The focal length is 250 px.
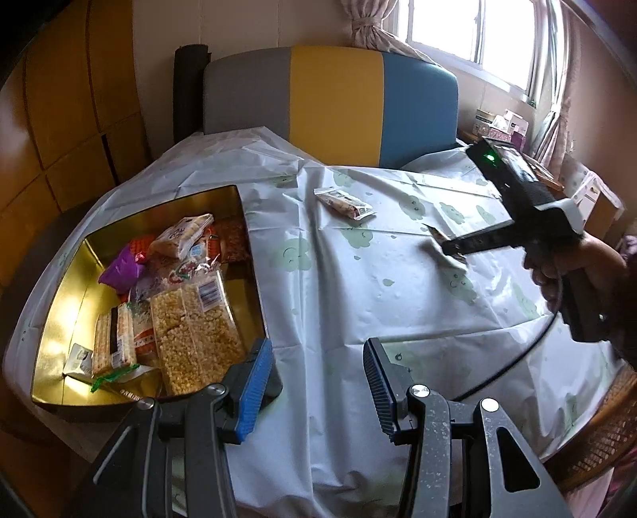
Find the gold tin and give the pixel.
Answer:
(60, 319)

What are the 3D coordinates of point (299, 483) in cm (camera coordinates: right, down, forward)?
(-1.1, 14.5, 12.7)

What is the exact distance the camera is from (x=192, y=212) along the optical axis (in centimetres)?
31.1

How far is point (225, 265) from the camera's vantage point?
0.861ft

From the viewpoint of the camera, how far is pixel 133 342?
181 mm

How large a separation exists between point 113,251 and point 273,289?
0.286 metres

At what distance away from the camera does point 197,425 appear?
0.186ft

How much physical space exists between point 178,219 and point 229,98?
0.794 meters

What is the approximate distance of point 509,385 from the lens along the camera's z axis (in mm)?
170

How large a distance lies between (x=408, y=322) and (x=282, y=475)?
17.5cm

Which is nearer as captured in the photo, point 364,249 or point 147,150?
point 364,249

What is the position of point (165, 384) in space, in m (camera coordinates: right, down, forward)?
(-0.117, 0.083, 0.152)

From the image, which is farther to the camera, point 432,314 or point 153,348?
point 432,314

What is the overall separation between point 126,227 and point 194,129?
87.4 centimetres

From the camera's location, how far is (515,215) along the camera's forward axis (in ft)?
0.478

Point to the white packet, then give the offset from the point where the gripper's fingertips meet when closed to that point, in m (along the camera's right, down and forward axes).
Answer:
(344,203), offset (0.041, -0.140, 0.205)

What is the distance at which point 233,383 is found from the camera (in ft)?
0.266

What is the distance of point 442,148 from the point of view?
871 mm

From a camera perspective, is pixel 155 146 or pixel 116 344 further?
pixel 155 146
